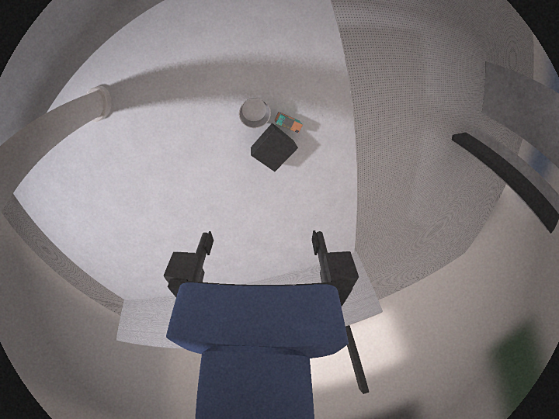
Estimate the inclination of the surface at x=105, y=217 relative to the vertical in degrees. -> 90 deg.
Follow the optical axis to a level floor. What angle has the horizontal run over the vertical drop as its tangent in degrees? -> 42 deg.
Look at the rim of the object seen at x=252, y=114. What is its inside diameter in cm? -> 6 cm.
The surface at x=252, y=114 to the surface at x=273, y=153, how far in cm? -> 10 cm.
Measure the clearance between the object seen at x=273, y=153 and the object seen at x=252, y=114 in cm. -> 2 cm.
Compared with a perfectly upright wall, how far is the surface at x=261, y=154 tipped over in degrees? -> 90 deg.
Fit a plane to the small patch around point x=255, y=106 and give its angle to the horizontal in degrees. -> 0 deg.
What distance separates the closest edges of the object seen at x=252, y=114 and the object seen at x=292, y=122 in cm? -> 2 cm.
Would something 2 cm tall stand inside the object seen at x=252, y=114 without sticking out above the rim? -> Yes.
